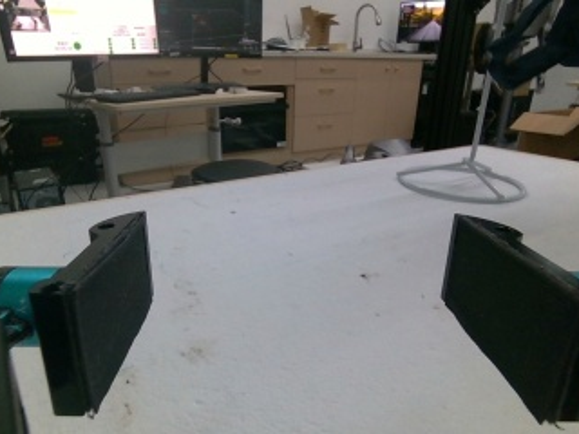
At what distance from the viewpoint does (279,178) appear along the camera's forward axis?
0.49 metres

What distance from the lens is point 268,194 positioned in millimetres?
432

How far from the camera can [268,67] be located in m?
2.63

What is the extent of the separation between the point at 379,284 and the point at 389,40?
353.4cm

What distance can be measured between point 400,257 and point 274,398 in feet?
0.54

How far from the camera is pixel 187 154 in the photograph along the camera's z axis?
203.5 cm

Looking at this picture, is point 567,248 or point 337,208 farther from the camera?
point 337,208

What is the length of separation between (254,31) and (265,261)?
1.89 metres

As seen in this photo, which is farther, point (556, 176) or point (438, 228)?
point (556, 176)

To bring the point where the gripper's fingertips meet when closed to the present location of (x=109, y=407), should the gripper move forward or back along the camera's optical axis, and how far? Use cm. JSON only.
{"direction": "forward", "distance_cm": 4.7}

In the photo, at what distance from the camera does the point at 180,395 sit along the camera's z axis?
0.17 m

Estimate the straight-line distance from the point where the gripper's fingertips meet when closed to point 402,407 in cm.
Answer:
10.4

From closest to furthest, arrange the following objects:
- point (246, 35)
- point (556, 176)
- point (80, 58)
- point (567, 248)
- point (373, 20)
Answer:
point (567, 248) → point (556, 176) → point (80, 58) → point (246, 35) → point (373, 20)

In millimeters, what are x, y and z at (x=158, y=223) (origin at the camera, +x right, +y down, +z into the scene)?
(-120, 6, 349)

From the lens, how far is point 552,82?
3.21 m

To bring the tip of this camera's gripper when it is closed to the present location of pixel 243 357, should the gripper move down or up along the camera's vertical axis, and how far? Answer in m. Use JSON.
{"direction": "down", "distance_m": 0.062}

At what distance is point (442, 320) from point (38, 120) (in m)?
2.54

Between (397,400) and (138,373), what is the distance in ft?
0.39

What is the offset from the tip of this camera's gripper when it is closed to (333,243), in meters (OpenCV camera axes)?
(0.034, 0.014, 0.208)

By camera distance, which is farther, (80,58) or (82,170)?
(82,170)

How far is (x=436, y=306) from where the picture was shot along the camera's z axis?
0.24 metres

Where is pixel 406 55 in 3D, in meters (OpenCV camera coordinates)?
(0.886, -1.241, 3.075)

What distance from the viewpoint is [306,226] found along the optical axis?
35.2 cm

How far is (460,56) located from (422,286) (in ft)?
7.37

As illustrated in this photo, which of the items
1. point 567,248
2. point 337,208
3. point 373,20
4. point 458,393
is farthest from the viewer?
point 373,20

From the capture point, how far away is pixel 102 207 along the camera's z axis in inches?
15.12

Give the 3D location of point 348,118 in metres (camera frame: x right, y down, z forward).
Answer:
(0.441, -0.753, 3.040)
